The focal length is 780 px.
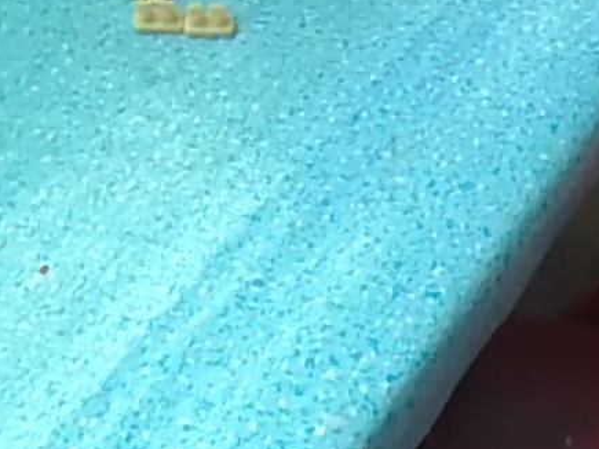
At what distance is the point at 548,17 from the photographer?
277 mm

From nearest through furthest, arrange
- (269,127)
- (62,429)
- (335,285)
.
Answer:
1. (62,429)
2. (335,285)
3. (269,127)

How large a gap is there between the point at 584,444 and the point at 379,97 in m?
0.181

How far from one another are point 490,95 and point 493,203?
4.2 centimetres

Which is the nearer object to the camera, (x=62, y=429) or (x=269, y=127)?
(x=62, y=429)

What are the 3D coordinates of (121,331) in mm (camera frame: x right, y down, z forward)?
(-50, 30, 220)

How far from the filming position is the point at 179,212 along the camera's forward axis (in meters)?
0.238

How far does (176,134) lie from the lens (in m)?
0.252

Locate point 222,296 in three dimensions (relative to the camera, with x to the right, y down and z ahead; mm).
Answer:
(-22, 21, 225)

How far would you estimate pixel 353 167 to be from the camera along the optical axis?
24.7cm

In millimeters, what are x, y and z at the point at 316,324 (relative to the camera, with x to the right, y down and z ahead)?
(5, 28, 222)

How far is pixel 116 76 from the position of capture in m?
0.262

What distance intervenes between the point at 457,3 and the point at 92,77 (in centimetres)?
13.2

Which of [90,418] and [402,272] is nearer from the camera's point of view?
[90,418]

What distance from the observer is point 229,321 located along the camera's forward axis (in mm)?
222

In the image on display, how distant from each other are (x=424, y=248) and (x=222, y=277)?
2.39 inches

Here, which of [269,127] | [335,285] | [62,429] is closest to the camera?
[62,429]

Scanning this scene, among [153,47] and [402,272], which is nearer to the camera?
[402,272]

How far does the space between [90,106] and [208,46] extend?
4.6 cm

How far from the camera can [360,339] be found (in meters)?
0.220

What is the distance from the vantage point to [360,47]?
0.271 meters

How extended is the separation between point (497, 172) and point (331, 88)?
0.202 ft

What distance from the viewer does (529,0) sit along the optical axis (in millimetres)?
281
